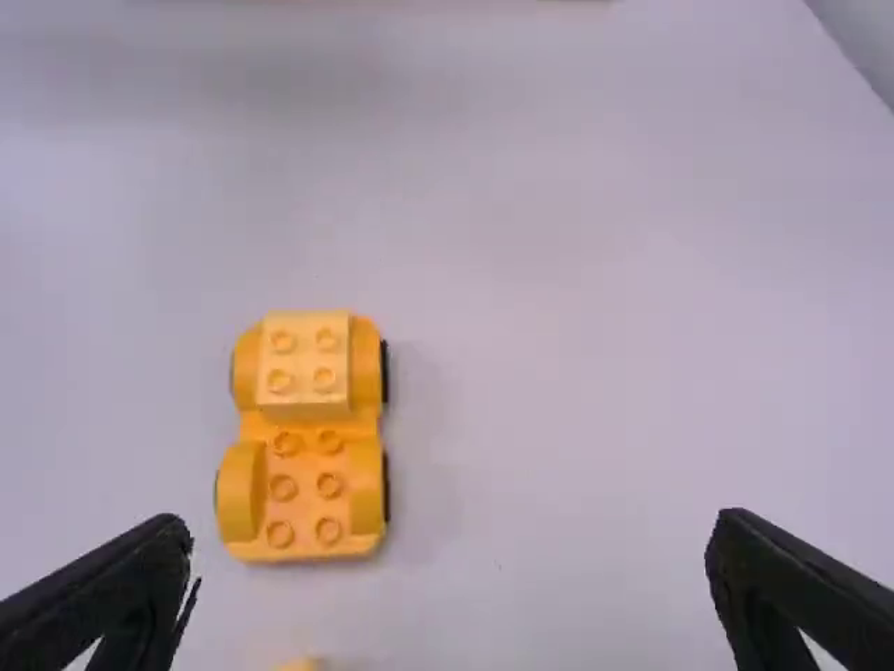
Pulling the car to centre it in the picture: is the trailing edge its right or left side? left
Suppose the photo is turned upside down. Does the car end up nearer the top than the paler block at [303, 382]? yes
Left or right: which direction should I push the paler block at [303, 382] to widen its gap from the photo's centre line? left
